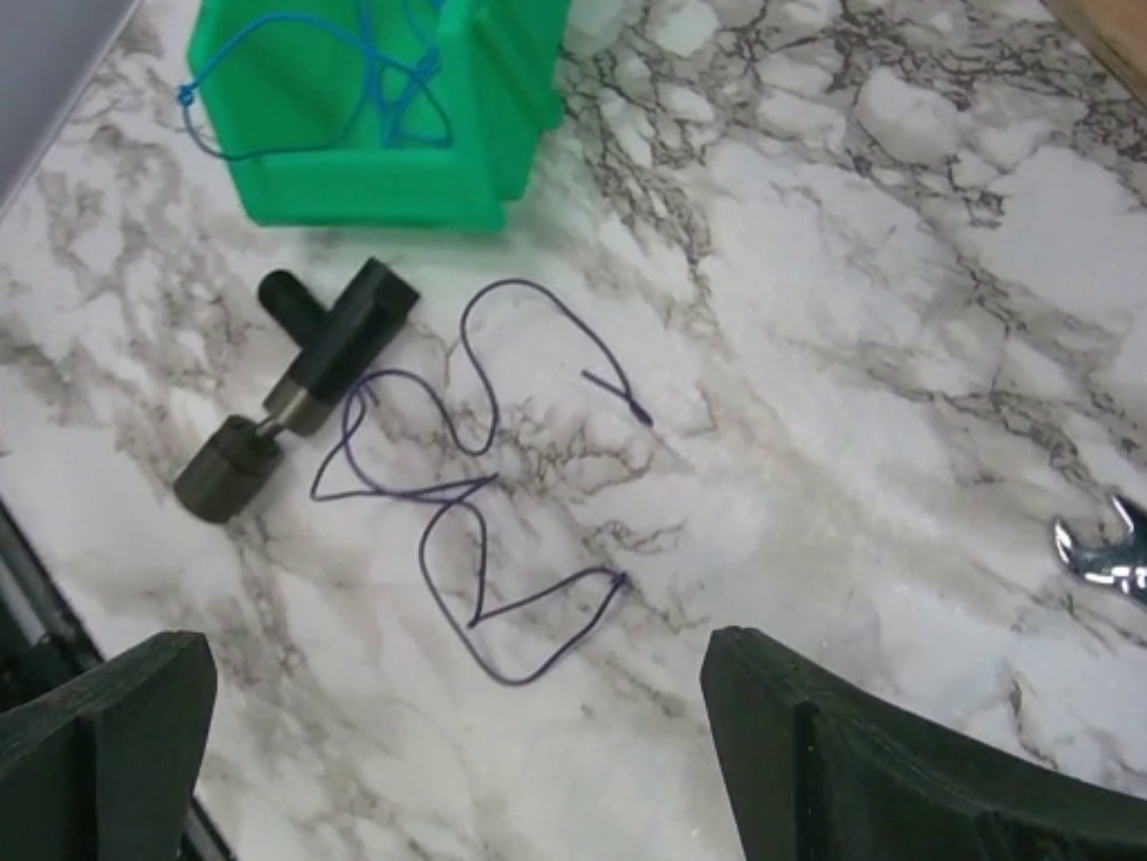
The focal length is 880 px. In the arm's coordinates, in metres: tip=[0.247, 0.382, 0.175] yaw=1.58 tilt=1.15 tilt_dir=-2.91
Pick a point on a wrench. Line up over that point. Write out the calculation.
Wrench: at (1136, 566)
Spot straight below the gripper: (684, 692)
Offset right in the image ≈ 0.127 m
Offset up in the image ≈ 0.029 m
Image right, in the arm's axes = (cos(yaw), sin(yaw)) = (cos(1.58), sin(1.58)) = (-0.009, 1.000)
Image up, in the arm's axes = (-sin(yaw), cos(yaw)) = (-1.000, -0.009)
Move = offset right × image right + offset up × image up = 0.127 × (-0.009, 1.000) + 0.029 × (-1.000, -0.009) = (-0.030, 0.127) m
Goal = tip + move = (0.247, 0.382) + (-0.030, 0.127) = (0.217, 0.509) m
Distance to move = √((-0.030)² + 0.127²) = 0.130 m
Already lined up (within 0.02 m)? 0.130 ≥ 0.02, so no
